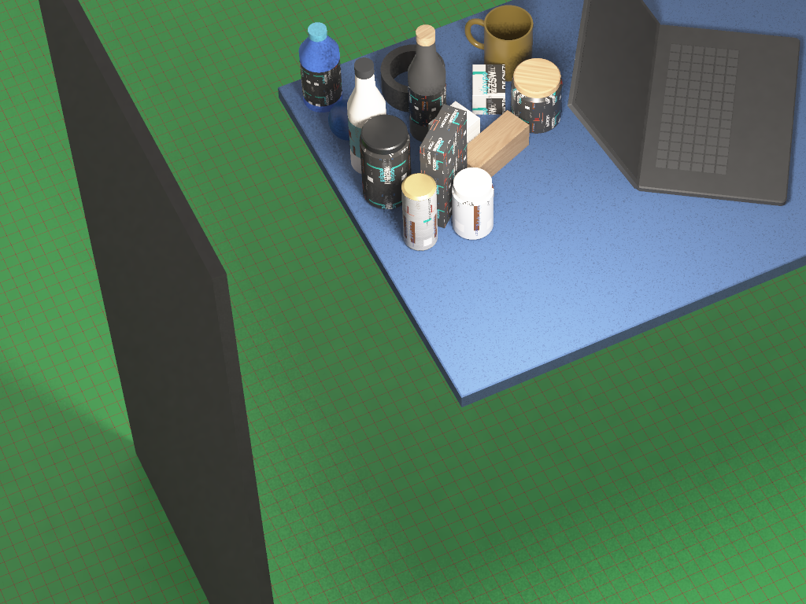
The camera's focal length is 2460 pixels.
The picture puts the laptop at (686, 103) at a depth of 13.0 ft.
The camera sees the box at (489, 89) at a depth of 13.0 ft.
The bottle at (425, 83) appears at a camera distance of 12.6 ft.
